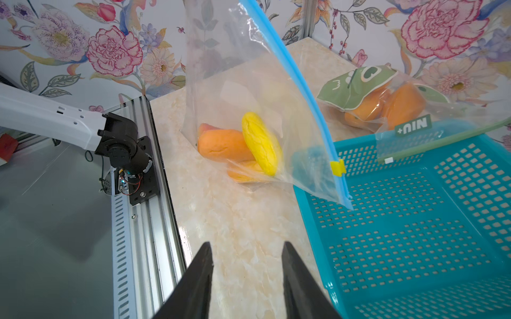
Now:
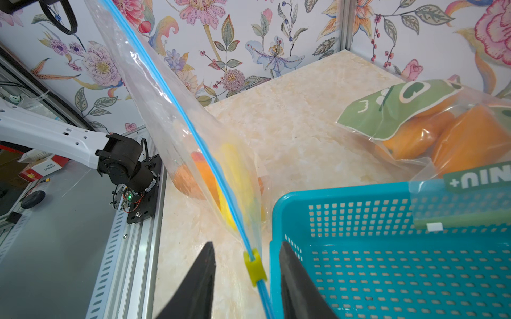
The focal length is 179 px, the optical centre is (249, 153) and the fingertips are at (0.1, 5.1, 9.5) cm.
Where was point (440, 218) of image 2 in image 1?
[391, 154]
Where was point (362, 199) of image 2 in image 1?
[347, 149]
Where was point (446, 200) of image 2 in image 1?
[394, 143]
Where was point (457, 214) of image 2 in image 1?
[399, 151]
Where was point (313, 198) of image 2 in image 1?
[315, 152]
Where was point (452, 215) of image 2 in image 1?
[397, 151]
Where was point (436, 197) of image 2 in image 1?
[389, 141]
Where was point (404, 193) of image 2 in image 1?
[372, 141]
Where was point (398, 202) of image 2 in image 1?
[368, 148]
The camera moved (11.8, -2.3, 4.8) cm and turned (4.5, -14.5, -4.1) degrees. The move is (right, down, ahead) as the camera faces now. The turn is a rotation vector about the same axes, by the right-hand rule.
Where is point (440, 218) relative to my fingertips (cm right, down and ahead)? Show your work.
In image 1: (391, 154)
Lens distortion: small
Corrected for the turn = (391, 154) rotated by (-4.5, 14.5, 4.1) degrees = (486, 186)
Disparity in x = 486 - 440 = 46 px
Pixels from centre = 486 - 249 = 237 px
Depth = (focal length × move right - pixels from centre × move ahead) / disparity = (179 × 11.8 - 237 × 4.8) / 46 = (2112.2 - 1137.6) / 46 = 974.6 / 46 = 21.2 cm
Right of the camera ≈ 22.7 cm
Down from the camera ≈ 7.3 cm
Offset = (right, down, depth) - fingertips = (22.7, 7.3, 21.2) - (0.1, 5.1, 9.5) = (22.6, 2.2, 11.7) cm
If I closed now, would that point be between the fingertips? no
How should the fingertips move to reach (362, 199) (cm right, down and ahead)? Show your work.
In image 1: (347, 149)
Lens distortion: small
Corrected for the turn = (347, 149) rotated by (-4.5, 14.5, 4.1) degrees = (417, 174)
Disparity in x = 417 - 362 = 55 px
Pixels from centre = 417 - 249 = 168 px
Depth = (focal length × move right - pixels from centre × move ahead) / disparity = (179 × 11.8 - 168 × 4.8) / 55 = (2112.2 - 806.4) / 55 = 1305.8 / 55 = 23.7 cm
Right of the camera ≈ 15.1 cm
Down from the camera ≈ 5.8 cm
Offset = (right, down, depth) - fingertips = (15.1, 5.8, 23.7) - (0.1, 5.1, 9.5) = (15.0, 0.7, 14.2) cm
If I closed now, would that point be between the fingertips? no
